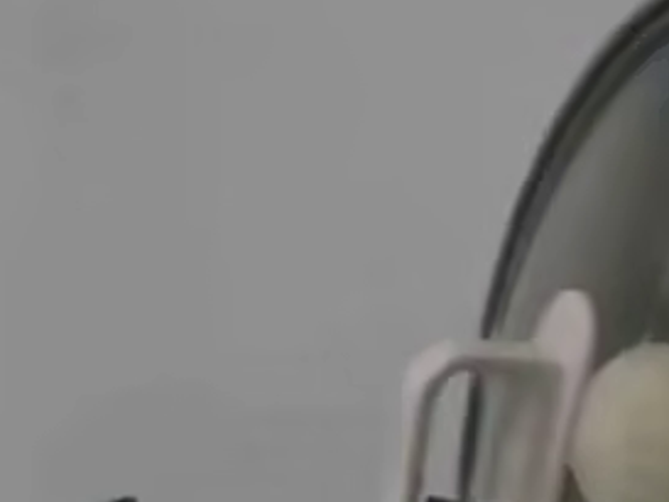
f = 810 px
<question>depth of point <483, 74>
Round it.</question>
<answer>22 inches.</answer>
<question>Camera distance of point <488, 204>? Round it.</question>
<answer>22 inches.</answer>
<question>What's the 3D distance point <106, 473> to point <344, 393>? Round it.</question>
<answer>7 inches.</answer>
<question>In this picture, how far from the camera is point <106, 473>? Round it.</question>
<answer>21 inches.</answer>
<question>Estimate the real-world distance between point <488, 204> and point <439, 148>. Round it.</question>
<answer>2 inches.</answer>
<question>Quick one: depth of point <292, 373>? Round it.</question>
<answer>22 inches.</answer>
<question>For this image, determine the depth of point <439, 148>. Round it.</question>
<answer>22 inches.</answer>
